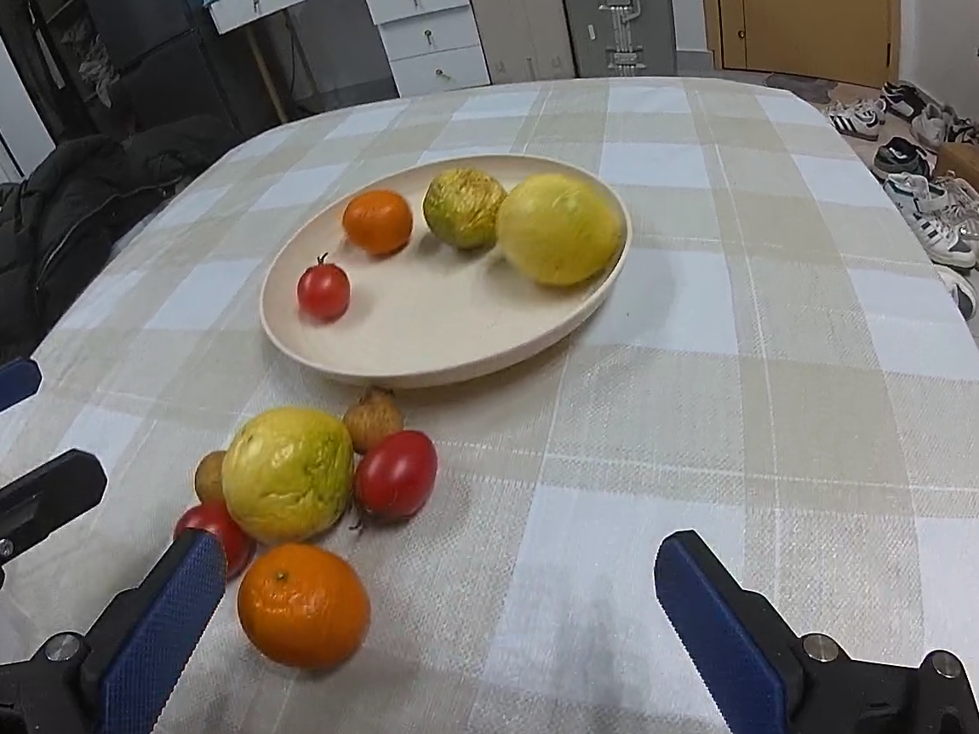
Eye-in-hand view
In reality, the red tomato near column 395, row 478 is 27 millimetres wide.
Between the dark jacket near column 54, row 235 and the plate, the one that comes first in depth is the plate.
